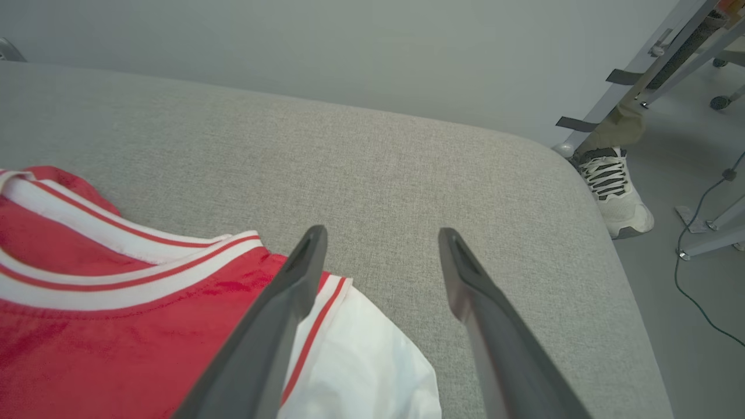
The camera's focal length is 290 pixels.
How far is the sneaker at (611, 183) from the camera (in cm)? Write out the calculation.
Actual span ≈ 20.3 cm
Edge pixels: (597, 150), (633, 235)
Span in the image = √((633 − 597)² + (235 − 150)²) = 92 px
Distance = focal length × actual span / span in the image = 290 × 20.3 / 92 = 64.0 cm
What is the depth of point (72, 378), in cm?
14.0
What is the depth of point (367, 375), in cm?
15.9
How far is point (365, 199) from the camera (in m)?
0.245
